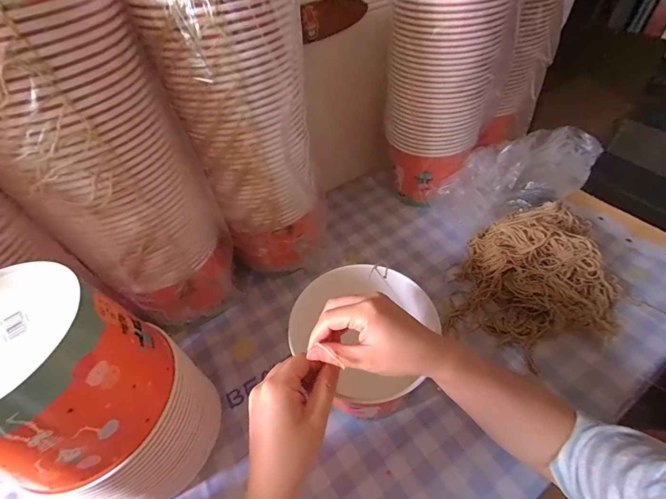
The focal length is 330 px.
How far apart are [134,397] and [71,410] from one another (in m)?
0.05

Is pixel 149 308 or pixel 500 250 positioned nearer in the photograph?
pixel 149 308

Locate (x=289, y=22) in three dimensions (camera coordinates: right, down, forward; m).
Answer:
(-0.042, -0.221, 0.317)

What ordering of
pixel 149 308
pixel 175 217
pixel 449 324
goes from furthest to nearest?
pixel 449 324 > pixel 149 308 > pixel 175 217

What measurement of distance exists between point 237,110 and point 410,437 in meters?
0.43

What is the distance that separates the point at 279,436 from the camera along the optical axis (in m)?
0.25

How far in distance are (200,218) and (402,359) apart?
12.02 inches

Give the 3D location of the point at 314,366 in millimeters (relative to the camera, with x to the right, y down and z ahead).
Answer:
(-16, 103, 298)

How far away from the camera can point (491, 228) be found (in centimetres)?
58.7

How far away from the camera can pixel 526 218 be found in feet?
1.84

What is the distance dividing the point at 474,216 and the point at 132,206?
20.56 inches

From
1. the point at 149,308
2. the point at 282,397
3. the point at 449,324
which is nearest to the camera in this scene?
the point at 282,397

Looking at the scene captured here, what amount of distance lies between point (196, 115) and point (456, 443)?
0.48 meters

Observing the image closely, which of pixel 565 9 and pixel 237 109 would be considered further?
pixel 565 9

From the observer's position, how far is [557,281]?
0.49 m

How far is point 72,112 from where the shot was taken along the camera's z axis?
26.4 centimetres

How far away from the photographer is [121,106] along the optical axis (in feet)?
0.99

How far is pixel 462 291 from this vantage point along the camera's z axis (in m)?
0.55

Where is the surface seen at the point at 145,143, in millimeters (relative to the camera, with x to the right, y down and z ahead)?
(-191, -108, 335)

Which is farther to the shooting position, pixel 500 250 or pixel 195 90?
pixel 500 250

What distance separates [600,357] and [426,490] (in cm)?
30.1

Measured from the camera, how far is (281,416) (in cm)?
25.6

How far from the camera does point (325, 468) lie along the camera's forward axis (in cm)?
40.3
